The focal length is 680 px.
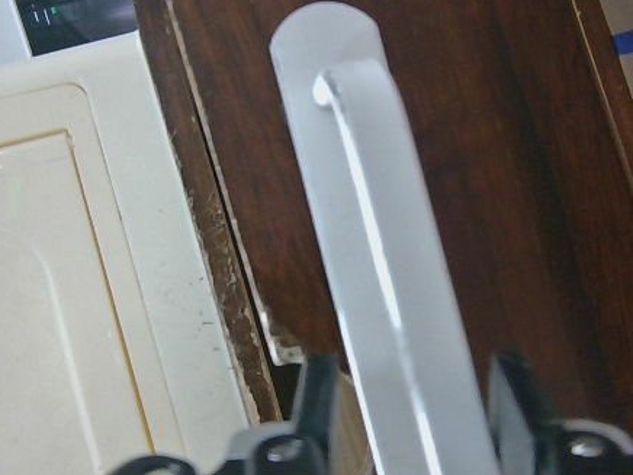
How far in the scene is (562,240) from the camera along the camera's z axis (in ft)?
0.964

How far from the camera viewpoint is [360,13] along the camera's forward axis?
0.174 meters

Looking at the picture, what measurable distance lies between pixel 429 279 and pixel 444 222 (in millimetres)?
44

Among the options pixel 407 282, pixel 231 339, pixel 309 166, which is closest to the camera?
pixel 407 282

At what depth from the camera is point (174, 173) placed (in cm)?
28.9

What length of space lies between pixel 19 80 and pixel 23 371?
11.9cm

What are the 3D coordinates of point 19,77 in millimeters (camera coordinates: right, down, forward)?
(-124, -67, 292)

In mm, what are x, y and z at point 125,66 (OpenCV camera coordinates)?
(-81, -73, 294)

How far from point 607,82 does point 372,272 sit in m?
0.205

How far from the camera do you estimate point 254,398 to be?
0.911ft

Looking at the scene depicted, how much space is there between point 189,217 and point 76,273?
50 mm

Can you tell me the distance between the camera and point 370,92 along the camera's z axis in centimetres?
15.0

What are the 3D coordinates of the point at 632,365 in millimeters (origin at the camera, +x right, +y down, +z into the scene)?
(139, 56, 291)

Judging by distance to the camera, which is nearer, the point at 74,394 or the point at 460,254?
the point at 460,254

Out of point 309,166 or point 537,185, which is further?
point 537,185

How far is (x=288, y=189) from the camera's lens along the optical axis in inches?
7.06

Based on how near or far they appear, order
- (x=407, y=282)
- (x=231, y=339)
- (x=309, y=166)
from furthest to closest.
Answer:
(x=231, y=339) > (x=309, y=166) > (x=407, y=282)

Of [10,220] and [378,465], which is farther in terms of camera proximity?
[10,220]

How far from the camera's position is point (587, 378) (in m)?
0.290

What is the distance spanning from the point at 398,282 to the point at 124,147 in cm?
18.2

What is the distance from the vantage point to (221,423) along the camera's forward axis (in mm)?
283

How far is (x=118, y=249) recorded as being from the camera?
0.287 m

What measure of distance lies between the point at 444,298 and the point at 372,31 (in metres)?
0.074
